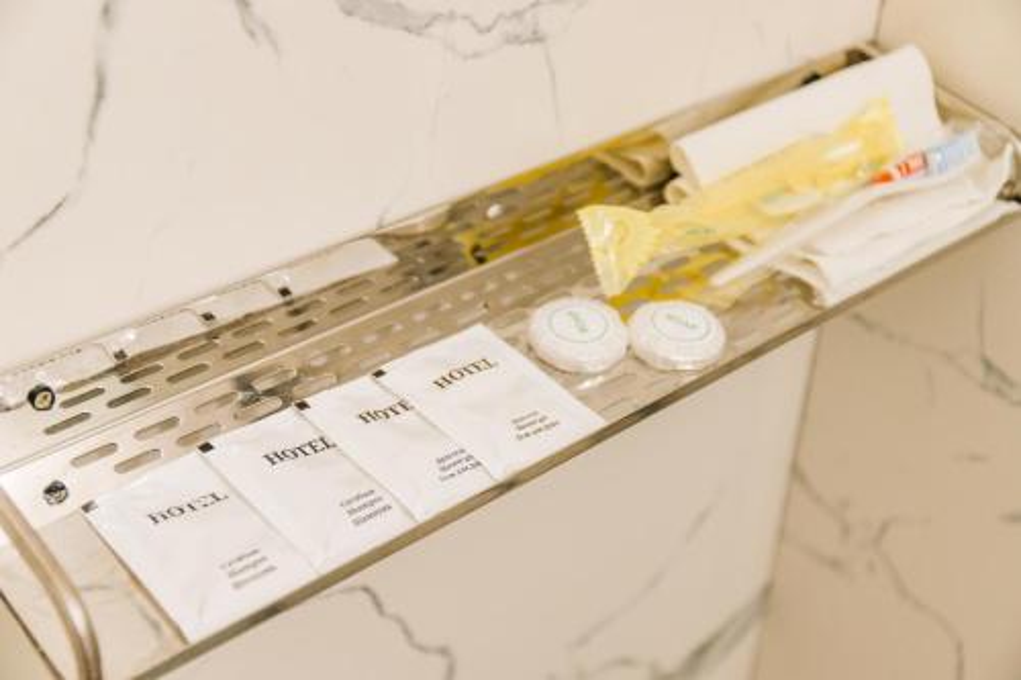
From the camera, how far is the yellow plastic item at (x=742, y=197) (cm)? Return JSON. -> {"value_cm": 95.9}
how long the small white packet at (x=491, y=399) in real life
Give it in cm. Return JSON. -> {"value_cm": 8.9}
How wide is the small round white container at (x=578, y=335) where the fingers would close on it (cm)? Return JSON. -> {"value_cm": 4.5}
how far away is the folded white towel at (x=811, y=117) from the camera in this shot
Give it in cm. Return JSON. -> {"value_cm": 99.3}
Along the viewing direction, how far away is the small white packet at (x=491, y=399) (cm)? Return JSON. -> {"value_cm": 85.5}
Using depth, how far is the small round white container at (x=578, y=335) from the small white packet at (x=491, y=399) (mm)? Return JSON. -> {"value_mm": 56}
